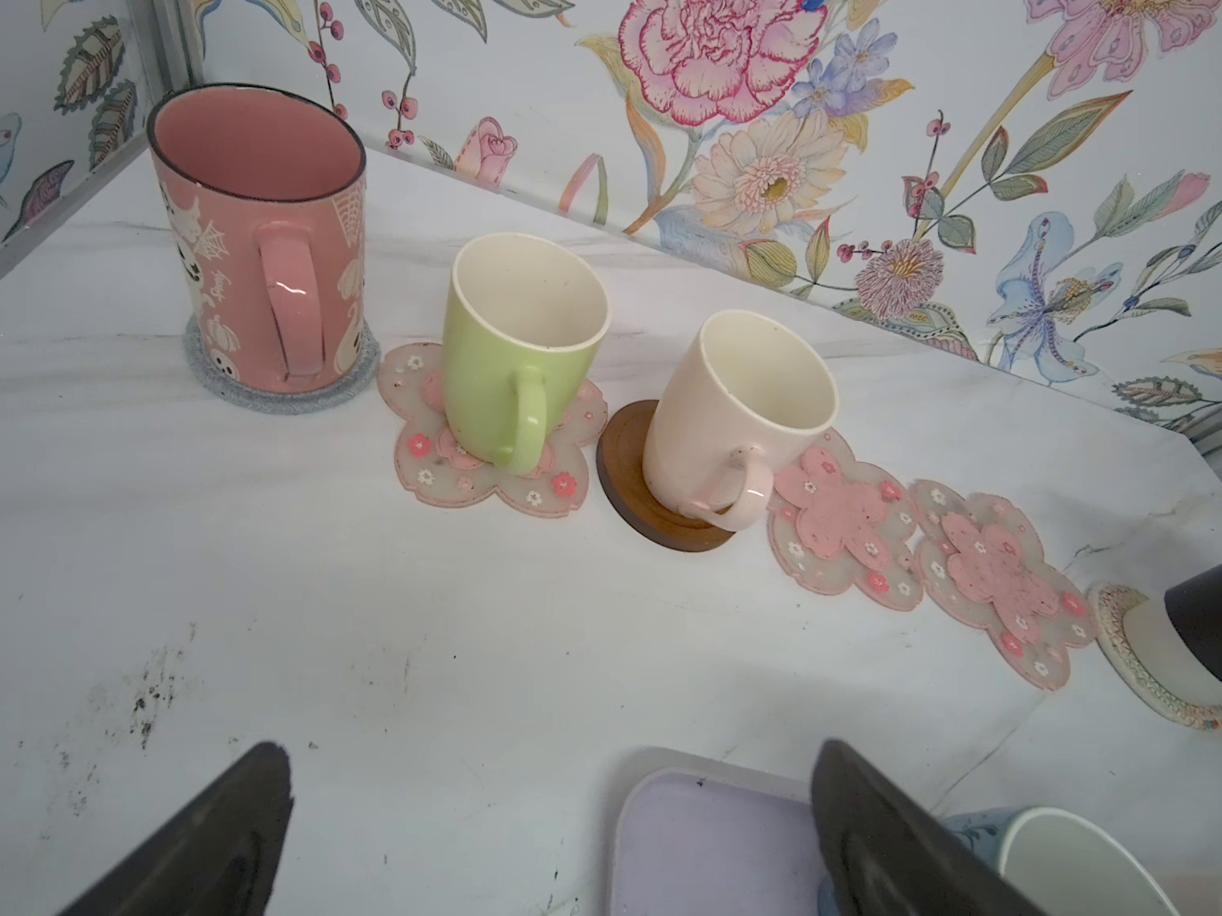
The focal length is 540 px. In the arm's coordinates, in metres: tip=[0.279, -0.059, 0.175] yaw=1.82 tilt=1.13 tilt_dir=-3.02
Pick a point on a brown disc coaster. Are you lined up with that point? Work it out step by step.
Brown disc coaster: at (652, 519)
Going straight down, the gripper lands at: (436, 855)
Gap right in the picture ~ 0.113 m
Gap up in the picture ~ 0.163 m
Picture right, in the arm's axes = (cos(yaw), sin(yaw)) = (cos(1.82), sin(1.82)) = (-0.247, 0.969)
Picture up, in the arm's axes = (-sin(yaw), cos(yaw)) = (-0.969, -0.247)
Move = gap right * picture right + gap up * picture up = 0.113 * (-0.247, 0.969) + 0.163 * (-0.969, -0.247) = (-0.186, 0.069) m
Goal = tip + move = (0.279, -0.059) + (-0.186, 0.069) = (0.093, 0.010) m
Distance to move = sqrt((-0.186)**2 + 0.069**2) = 0.198 m
Lined up (within 0.02 m)? 0.198 >= 0.02, so no
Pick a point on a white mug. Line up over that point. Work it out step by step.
White mug: at (722, 392)
Going straight down, the gripper lands at: (436, 855)
Gap right in the picture ~ 0.105 m
Gap up in the picture ~ 0.169 m
Picture right, in the arm's axes = (cos(yaw), sin(yaw)) = (cos(1.82), sin(1.82)) = (-0.247, 0.969)
Picture up, in the arm's axes = (-sin(yaw), cos(yaw)) = (-0.969, -0.247)
Move = gap right * picture right + gap up * picture up = 0.105 * (-0.247, 0.969) + 0.169 * (-0.969, -0.247) = (-0.190, 0.060) m
Goal = tip + move = (0.279, -0.059) + (-0.190, 0.060) = (0.089, 0.001) m
Distance to move = sqrt((-0.190)**2 + 0.060**2) = 0.199 m
Lined up already (within 0.02 m)? 0.199 >= 0.02, so no
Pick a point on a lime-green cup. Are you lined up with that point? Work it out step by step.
Lime-green cup: at (529, 315)
Going straight down, the gripper lands at: (436, 855)
Gap right in the picture ~ 0.017 m
Gap up in the picture ~ 0.238 m
Picture right, in the arm's axes = (cos(yaw), sin(yaw)) = (cos(1.82), sin(1.82)) = (-0.247, 0.969)
Picture up, in the arm's axes = (-sin(yaw), cos(yaw)) = (-0.969, -0.247)
Move = gap right * picture right + gap up * picture up = 0.017 * (-0.247, 0.969) + 0.238 * (-0.969, -0.247) = (-0.235, -0.042) m
Goal = tip + move = (0.279, -0.059) + (-0.235, -0.042) = (0.044, -0.101) m
Distance to move = sqrt((-0.235)**2 + (-0.042)**2) = 0.239 m
Lined up (within 0.02 m)? 0.239 >= 0.02, so no
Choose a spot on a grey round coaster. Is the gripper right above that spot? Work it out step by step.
Grey round coaster: at (267, 403)
Going straight down, the gripper lands at: (436, 855)
Gap right in the picture ~ -0.119 m
Gap up in the picture ~ 0.197 m
Picture right, in the arm's axes = (cos(yaw), sin(yaw)) = (cos(1.82), sin(1.82)) = (-0.247, 0.969)
Picture up, in the arm's axes = (-sin(yaw), cos(yaw)) = (-0.969, -0.247)
Move = gap right * picture right + gap up * picture up = -0.119 * (-0.247, 0.969) + 0.197 * (-0.969, -0.247) = (-0.162, -0.164) m
Goal = tip + move = (0.279, -0.059) + (-0.162, -0.164) = (0.117, -0.223) m
Distance to move = sqrt((-0.162)**2 + (-0.164)**2) = 0.231 m
Lined up (within 0.02 m)? 0.231 >= 0.02, so no
